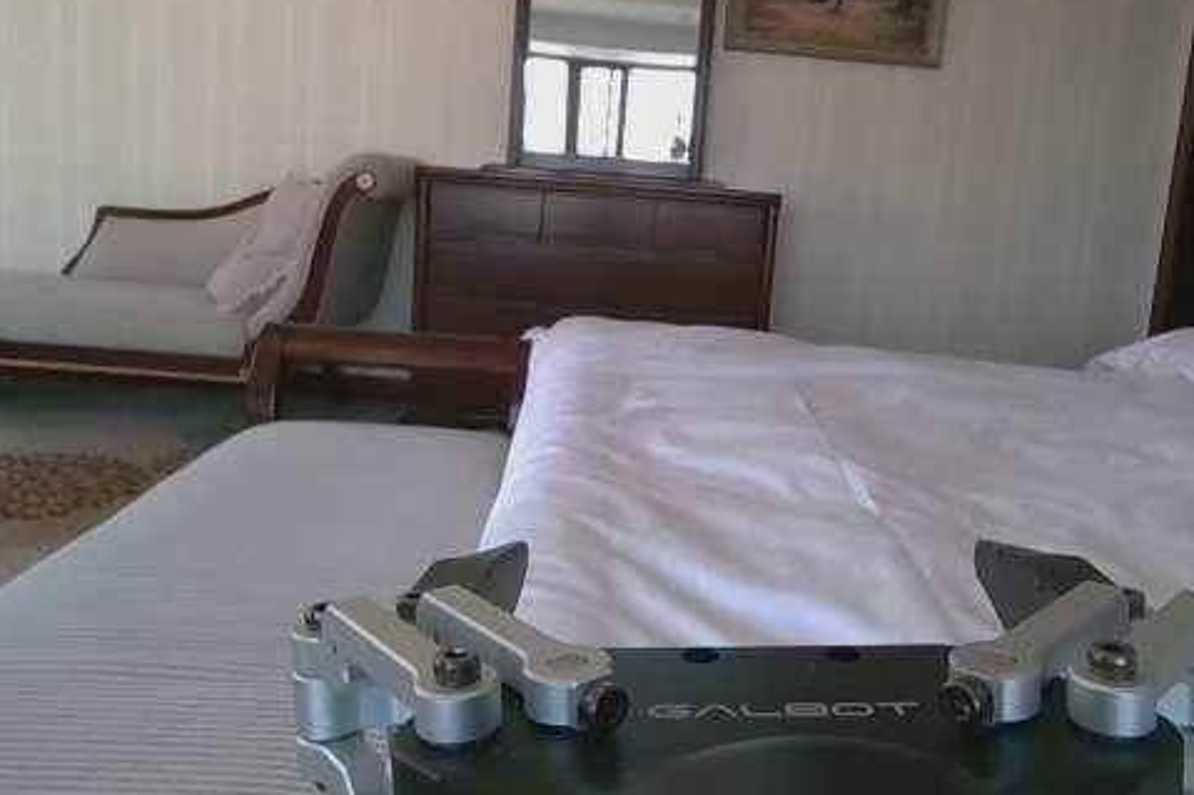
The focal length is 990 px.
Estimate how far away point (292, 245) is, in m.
2.997
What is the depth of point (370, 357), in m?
1.660
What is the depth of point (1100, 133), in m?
3.690
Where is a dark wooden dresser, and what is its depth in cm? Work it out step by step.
Pixel: (522, 247)
Edge pixels: (417, 251), (773, 251)
Span in the image = 773 - 417 = 356 px
Physical span ≈ 113.1 cm
Distance from the camera = focal length · physical span / span in the image = 990 · 113.1 / 356 = 314.5 cm
